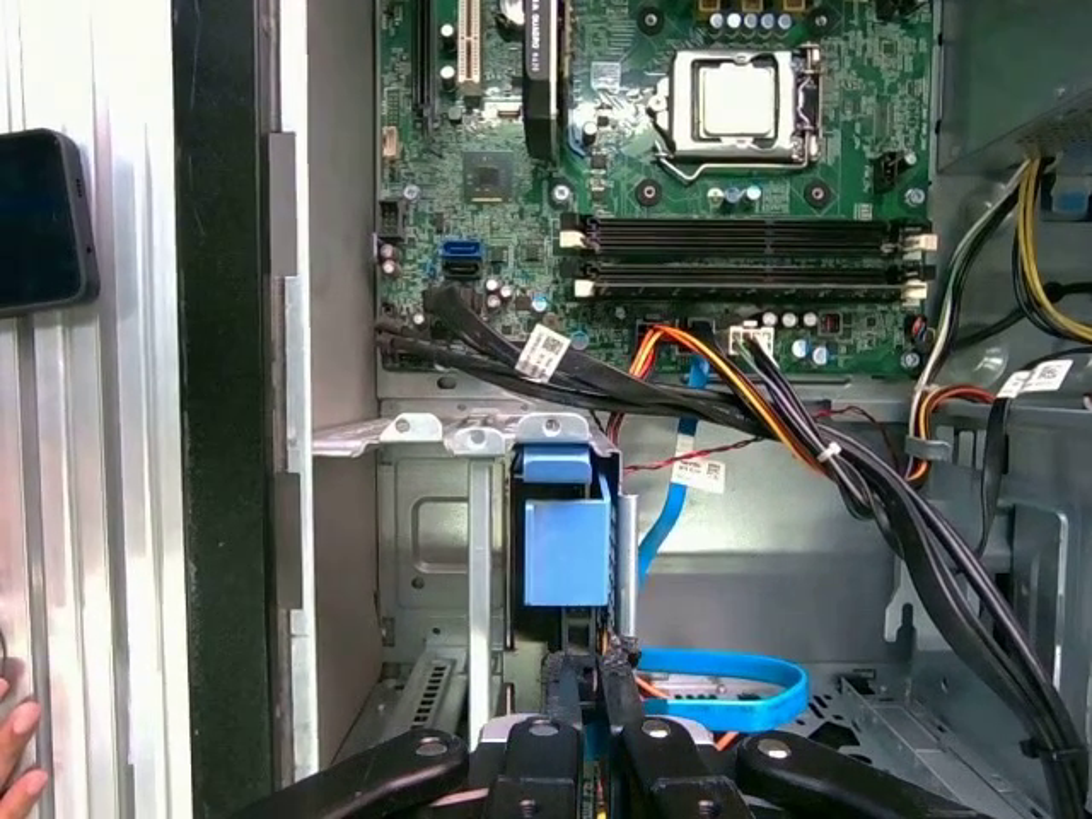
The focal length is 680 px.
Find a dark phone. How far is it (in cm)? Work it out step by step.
Location: (46, 246)
Opposite edges: (49, 132), (49, 307)
Size in pixels = 307 - 132 = 175 px
Physical size ≈ 7.8 cm
Depth = focal length × physical size / size in pixels = 680 × 7.8 / 175 = 30.3 cm
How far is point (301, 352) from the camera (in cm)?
15.2
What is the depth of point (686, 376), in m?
0.30
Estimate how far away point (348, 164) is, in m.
0.26
